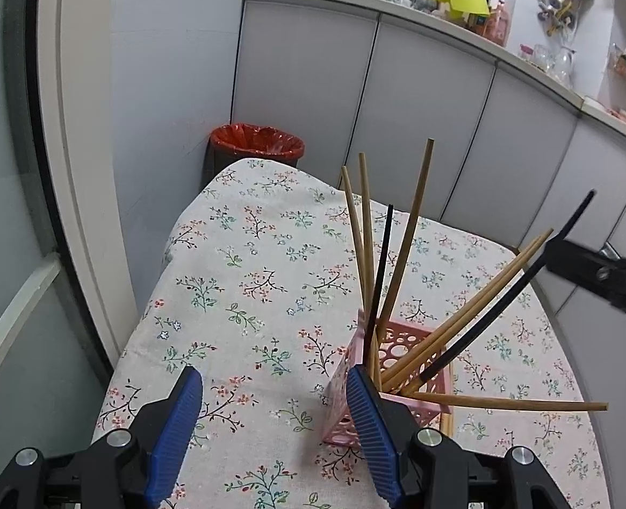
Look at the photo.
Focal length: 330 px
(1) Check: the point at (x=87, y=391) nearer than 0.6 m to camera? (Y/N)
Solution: Y
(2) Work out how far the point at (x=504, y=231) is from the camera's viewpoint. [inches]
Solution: 45.9 in
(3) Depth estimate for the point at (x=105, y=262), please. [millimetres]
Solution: 240 mm
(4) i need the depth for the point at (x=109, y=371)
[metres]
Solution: 0.265 m
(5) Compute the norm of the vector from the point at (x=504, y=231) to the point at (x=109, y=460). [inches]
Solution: 54.6 in
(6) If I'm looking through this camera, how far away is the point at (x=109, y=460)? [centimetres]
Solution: 5.3 cm
